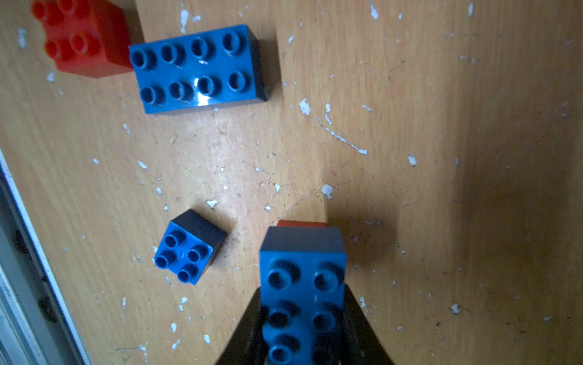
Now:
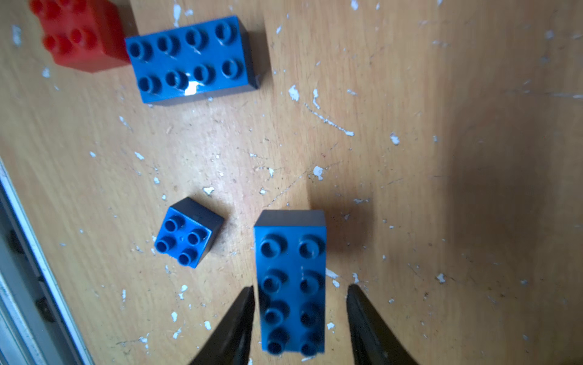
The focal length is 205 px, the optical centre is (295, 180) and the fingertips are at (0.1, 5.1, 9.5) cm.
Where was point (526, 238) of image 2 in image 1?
[553, 273]
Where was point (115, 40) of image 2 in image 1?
[118, 47]
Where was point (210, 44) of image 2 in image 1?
[217, 54]
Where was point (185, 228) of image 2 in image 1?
[186, 243]
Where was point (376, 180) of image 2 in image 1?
[390, 202]
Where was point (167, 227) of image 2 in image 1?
[167, 242]
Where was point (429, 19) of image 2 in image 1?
[457, 32]
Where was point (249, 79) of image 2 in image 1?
[257, 92]
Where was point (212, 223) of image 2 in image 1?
[214, 238]
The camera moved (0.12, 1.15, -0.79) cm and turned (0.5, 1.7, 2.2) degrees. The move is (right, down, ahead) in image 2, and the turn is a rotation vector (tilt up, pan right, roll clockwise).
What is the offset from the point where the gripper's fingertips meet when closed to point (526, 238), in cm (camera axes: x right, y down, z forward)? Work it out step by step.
Match in image 1: (553, 273)
Lens distortion: small, but non-square pixels can throw off triangulation
Depth by eye ~ 13.8 cm
Right of the camera ~ 15.6 cm
Down from the camera ~ 3.7 cm
From the fingertips = (right, down, depth) - fingertips = (15.6, 3.7, 13.8) - (0.1, 5.1, 9.5) = (15.5, -1.4, 4.3) cm
Between the fingers? no
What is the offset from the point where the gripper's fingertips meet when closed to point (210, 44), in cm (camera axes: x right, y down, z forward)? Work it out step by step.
Match in image 1: (217, 54)
Lens distortion: small
With the camera's turn undone = (217, 54) rotated by (-0.5, -1.7, -2.2) degrees = (206, 58)
Parallax in y = 58 - 44 = 14 px
Pixels from centre = 58 - 180 = -122 px
Depth = (focal length * move down - pixels from centre * move ahead) / parallax = (205 * 1.15 - (-122) * (-0.79)) / 14 = (235.75 - 96.38) / 14 = 139.37 / 14 = 10.0 cm
Right of the camera ~ -4.2 cm
Down from the camera ~ -6.2 cm
From the fingertips = (right, down, depth) - fingertips = (-4.2, -6.2, 10.0) - (0.1, 5.1, 9.5) = (-4.3, -11.3, 0.5) cm
Between the fingers? no
